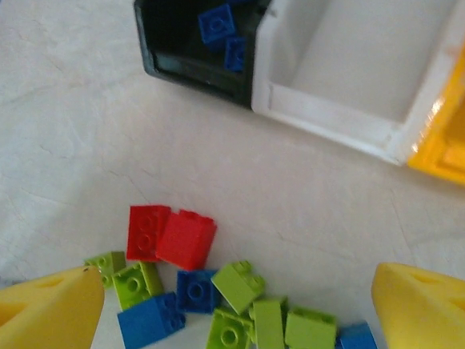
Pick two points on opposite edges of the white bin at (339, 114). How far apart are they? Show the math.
Real size ≈ 12.0 cm
Edges: (271, 3), (452, 70)
Size in the image = √((452 − 271)² + (70 − 3)²) = 193 px
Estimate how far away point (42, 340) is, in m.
0.066
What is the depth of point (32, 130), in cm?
38.4
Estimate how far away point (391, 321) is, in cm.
8.4
